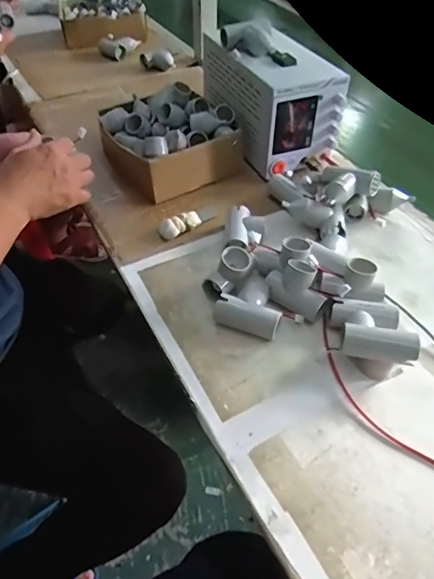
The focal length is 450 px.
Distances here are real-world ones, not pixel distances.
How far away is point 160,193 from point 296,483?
461 millimetres

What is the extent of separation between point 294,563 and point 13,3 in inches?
48.73

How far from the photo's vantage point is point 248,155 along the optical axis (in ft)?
2.38

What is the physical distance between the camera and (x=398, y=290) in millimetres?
574

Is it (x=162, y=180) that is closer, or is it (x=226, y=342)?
(x=226, y=342)

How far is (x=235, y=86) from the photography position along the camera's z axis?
744mm

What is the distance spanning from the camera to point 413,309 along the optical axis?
55.7 centimetres

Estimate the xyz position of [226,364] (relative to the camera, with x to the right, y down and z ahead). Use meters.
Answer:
(0.010, 0.082, 0.501)

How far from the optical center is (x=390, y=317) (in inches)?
19.81

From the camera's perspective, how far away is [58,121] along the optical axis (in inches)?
36.49

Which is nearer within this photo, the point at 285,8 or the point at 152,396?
the point at 152,396

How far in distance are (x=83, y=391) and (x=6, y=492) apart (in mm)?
670

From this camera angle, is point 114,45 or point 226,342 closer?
point 226,342

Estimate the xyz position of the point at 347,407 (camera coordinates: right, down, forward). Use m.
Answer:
(0.132, 0.120, 0.461)

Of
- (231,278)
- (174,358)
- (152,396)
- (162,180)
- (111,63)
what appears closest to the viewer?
(174,358)

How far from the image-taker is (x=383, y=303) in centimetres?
51.6

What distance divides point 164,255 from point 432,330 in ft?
1.15

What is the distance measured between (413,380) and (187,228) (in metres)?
0.35

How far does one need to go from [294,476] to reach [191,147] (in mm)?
485

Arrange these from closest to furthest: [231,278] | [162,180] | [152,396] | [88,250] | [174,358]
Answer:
[174,358] → [231,278] → [162,180] → [152,396] → [88,250]

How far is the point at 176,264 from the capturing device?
610 mm

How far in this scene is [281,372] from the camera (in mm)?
492

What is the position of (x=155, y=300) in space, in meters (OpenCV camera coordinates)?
(-0.076, 0.014, 0.561)
